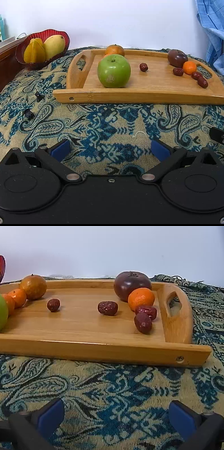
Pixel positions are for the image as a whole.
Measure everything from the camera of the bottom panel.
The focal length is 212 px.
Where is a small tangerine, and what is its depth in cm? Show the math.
Location: (141, 298)
Edges: (127, 302), (154, 294)
Size in the image = √((154 − 127)² + (302 − 294)²) = 28 px
Real size ≈ 4.1 cm
Depth = focal length × real size ÷ size in the image = 212 × 4.1 ÷ 28 = 31.0 cm
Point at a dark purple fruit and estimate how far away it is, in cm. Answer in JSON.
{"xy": [132, 285], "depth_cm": 32.7}
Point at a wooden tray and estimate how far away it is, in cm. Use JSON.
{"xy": [74, 347], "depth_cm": 21.0}
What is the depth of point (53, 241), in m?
0.604
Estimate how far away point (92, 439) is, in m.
0.149
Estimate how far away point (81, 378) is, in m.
0.200
